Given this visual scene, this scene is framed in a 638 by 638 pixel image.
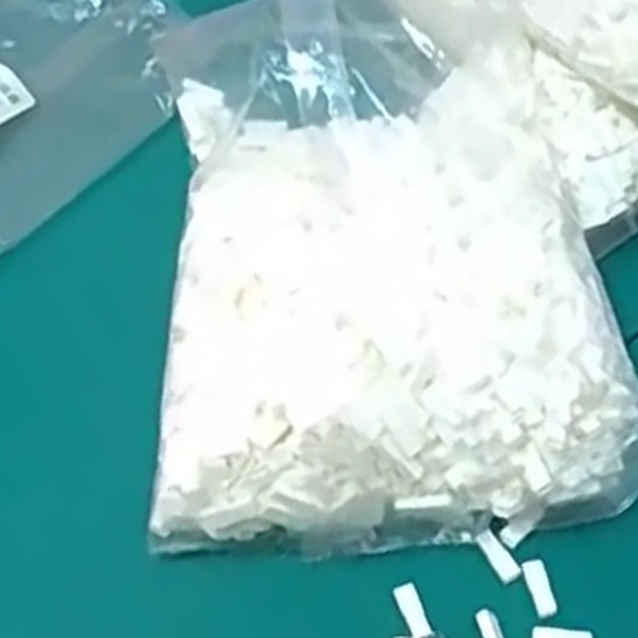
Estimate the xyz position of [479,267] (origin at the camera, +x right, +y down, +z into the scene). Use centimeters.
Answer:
(5.9, -1.9, 40.2)

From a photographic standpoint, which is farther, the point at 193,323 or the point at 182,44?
the point at 182,44

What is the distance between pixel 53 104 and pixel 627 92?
0.919ft

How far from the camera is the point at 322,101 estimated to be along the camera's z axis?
1.395 ft

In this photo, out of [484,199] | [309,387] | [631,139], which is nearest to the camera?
[309,387]

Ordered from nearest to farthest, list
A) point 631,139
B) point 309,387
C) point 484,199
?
point 309,387, point 484,199, point 631,139

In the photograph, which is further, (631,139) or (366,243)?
(631,139)

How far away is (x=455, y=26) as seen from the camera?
18.94 inches

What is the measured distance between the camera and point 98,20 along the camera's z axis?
1.984 ft

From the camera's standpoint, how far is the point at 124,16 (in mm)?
592

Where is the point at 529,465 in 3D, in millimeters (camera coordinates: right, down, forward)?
(74, 51, 383)

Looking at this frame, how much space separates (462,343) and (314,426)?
0.06 metres

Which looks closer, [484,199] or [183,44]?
[484,199]

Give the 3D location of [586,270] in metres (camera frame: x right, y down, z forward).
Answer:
(0.101, -0.018, 0.413)

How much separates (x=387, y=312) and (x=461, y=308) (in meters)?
0.03

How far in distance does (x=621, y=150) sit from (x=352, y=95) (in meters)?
0.13

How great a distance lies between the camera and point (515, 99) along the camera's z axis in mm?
460

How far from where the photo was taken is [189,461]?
382 millimetres

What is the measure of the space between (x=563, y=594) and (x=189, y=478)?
0.442 feet

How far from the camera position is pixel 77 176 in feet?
1.72

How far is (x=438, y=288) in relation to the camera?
15.55 inches

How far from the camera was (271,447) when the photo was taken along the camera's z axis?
0.38 m

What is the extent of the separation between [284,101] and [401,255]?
0.08 metres
